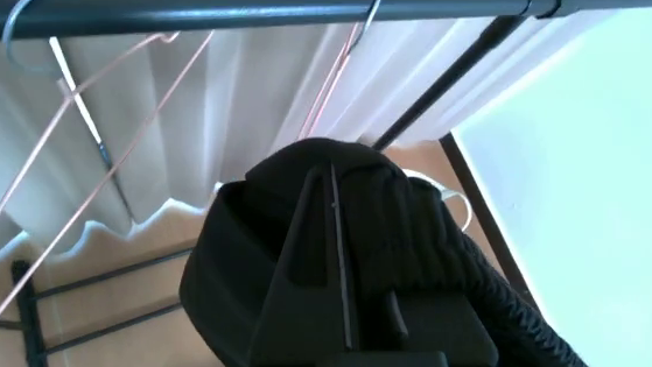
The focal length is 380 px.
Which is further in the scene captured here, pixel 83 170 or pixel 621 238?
pixel 621 238

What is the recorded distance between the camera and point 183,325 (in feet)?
4.008

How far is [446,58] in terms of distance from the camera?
1.062 m

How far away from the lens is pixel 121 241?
1.266 meters

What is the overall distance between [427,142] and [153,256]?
130.8cm

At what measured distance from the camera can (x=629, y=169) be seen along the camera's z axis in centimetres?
120.8

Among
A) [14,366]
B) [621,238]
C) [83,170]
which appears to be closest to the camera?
[83,170]

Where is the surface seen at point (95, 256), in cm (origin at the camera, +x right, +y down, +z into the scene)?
(-75.1, 23.8, 122.3)

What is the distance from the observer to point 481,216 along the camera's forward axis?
1780 mm

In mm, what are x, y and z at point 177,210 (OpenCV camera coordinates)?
(-534, 95, 1365)

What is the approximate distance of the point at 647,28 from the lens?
3.598 feet

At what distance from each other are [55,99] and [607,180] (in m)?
1.529

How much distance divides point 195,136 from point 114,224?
47.1 cm

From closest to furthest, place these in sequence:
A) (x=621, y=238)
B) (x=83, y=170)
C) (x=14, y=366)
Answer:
(x=83, y=170) < (x=14, y=366) < (x=621, y=238)

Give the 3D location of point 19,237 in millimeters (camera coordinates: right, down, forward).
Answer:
(-954, 167, 1163)

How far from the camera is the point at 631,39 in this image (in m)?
1.134

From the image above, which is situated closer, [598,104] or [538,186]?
[598,104]

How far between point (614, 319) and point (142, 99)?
1.631m

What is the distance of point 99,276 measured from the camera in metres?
1.203

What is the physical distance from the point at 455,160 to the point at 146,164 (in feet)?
4.535

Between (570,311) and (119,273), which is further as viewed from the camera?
(570,311)

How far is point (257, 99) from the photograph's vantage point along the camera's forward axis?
923 millimetres

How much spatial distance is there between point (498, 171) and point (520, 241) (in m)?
0.309
